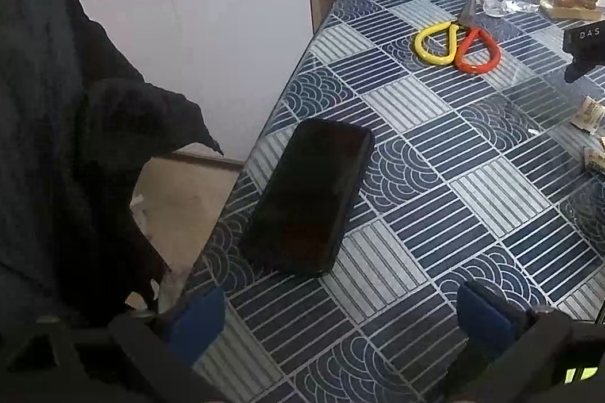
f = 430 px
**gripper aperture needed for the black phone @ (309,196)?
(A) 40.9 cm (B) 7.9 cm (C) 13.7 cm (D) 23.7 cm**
B

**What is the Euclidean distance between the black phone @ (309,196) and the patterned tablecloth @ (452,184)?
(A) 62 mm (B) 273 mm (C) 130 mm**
C

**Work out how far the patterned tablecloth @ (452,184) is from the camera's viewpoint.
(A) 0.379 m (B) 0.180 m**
A

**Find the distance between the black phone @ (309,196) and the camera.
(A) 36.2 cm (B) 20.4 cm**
A

